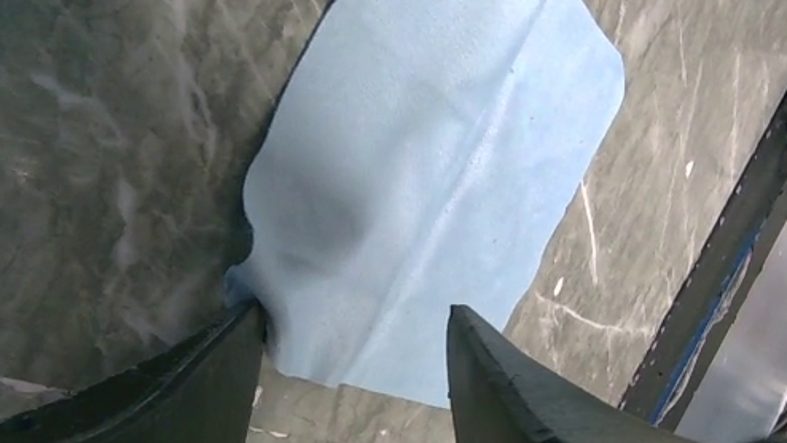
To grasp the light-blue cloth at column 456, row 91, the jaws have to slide right.
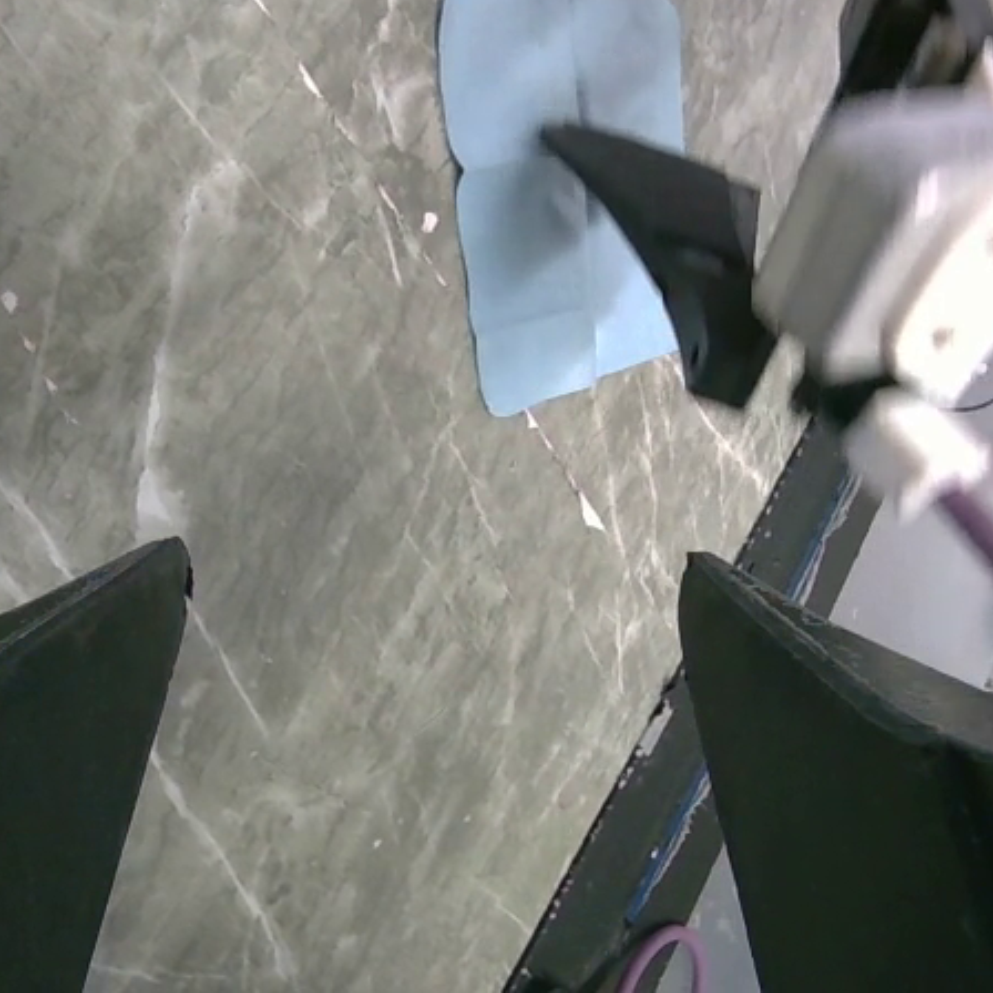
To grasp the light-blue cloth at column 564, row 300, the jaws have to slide right.
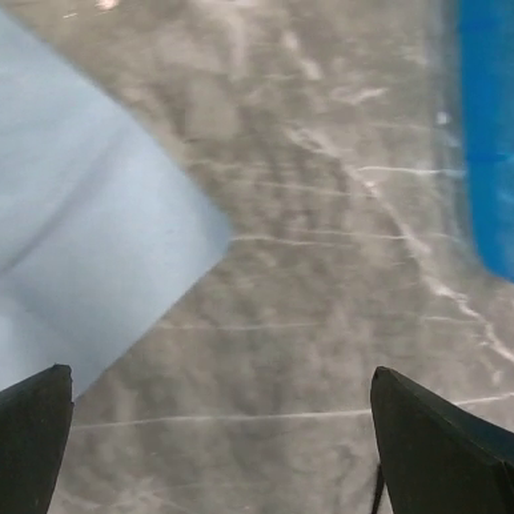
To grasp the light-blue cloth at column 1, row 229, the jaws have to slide left.
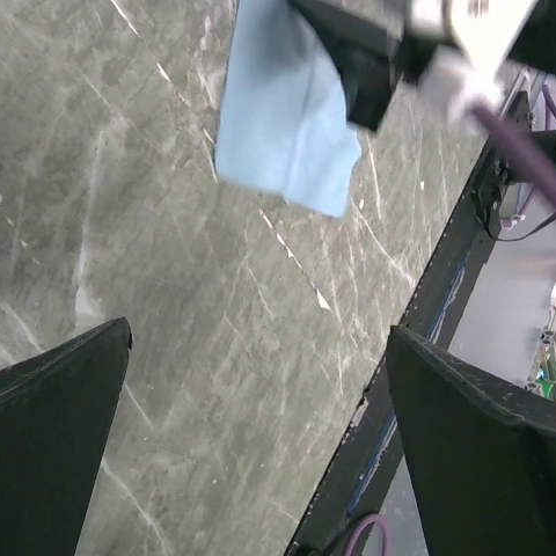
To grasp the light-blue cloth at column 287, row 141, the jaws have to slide right.
